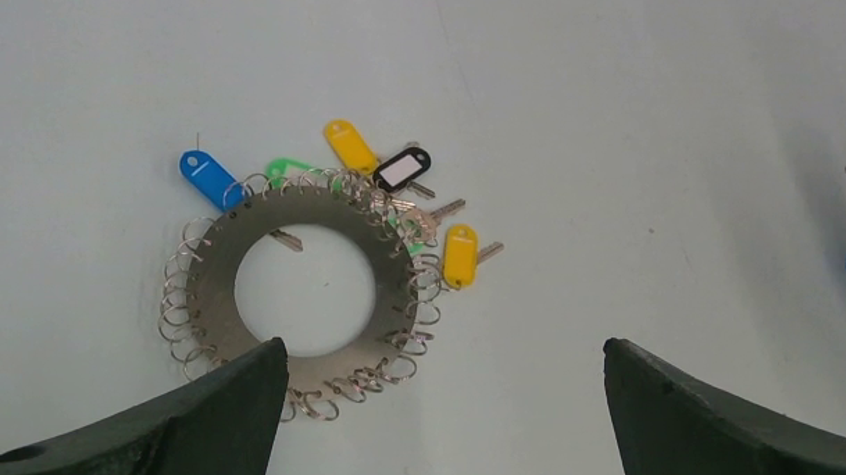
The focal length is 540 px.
Could you estimate how far the yellow key seen at (341,132) is from the camera, in mm? Spell it out. -> Three hundred seventy-eight millimetres.
Which way should I jog the tool to line it up with the yellow key seen at (341,132), left or right? -> Left.
